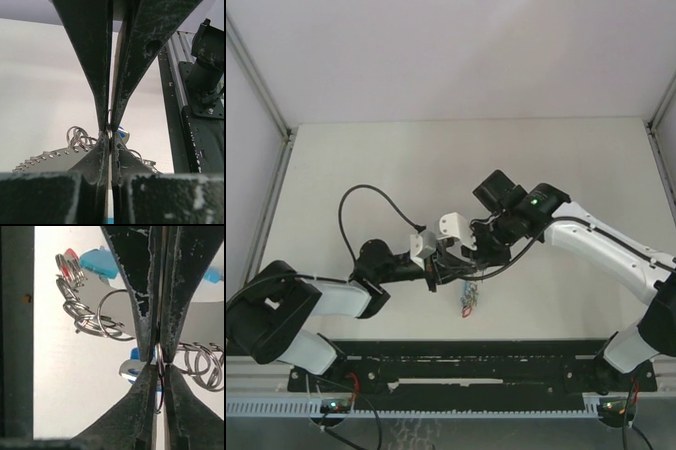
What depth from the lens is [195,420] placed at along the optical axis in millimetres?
87

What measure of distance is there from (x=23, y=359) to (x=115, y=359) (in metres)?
0.086

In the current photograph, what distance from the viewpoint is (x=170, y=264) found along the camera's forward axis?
105 millimetres

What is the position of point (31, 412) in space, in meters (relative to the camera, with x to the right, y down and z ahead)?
(-0.074, 0.070, 0.355)

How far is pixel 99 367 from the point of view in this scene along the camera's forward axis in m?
0.323

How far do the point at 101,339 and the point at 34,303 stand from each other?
63 millimetres

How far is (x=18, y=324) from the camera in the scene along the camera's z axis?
33.5cm

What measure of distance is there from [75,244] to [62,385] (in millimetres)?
125

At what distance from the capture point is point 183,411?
9.3 centimetres

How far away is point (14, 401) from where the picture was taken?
35.8cm

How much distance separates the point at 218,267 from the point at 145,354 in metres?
0.171

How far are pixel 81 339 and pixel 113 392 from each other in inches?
2.19

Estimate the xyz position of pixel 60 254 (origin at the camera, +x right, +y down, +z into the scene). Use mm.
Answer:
(-41, -68, 298)

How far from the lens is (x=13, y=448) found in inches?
1.40

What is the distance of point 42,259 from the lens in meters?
0.303

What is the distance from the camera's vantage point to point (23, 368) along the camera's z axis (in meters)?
0.346

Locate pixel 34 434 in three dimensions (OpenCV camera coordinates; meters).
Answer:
(-0.070, 0.090, 0.351)

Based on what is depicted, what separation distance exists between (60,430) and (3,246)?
171mm
